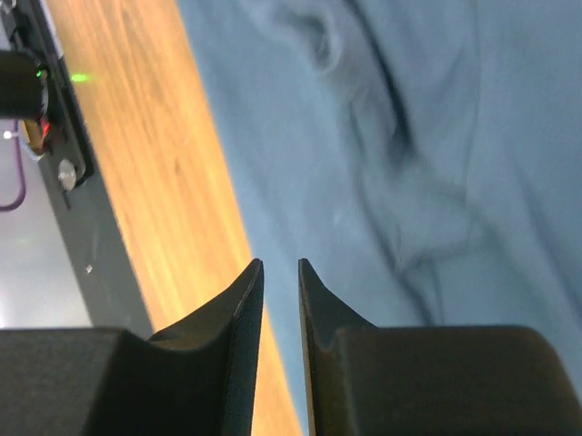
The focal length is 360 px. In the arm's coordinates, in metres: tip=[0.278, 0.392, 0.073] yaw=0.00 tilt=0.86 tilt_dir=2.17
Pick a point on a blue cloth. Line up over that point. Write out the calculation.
Blue cloth: pixel (401, 135)
Spot straight below the gripper: (340, 238)
Gap right in the image ≈ 0.032 m
Gap up in the image ≈ 0.053 m
Image right, in the arm's axes = (cos(yaw), sin(yaw)) = (cos(0.00), sin(0.00)) = (1.000, 0.000)
Image up, in the arm's axes = (-sin(yaw), cos(yaw)) = (0.000, 1.000)
Move = gap right × image right + gap up × image up = 0.032 × (1.000, 0.000) + 0.053 × (0.000, 1.000) = (0.032, 0.053) m
Target = tip + move = (0.278, 0.392) + (0.032, 0.053) = (0.310, 0.445) m
Length of the move = √(0.032² + 0.053²) = 0.062 m
Lined up before moving (within 0.02 m)? 0.062 ≥ 0.02, so no
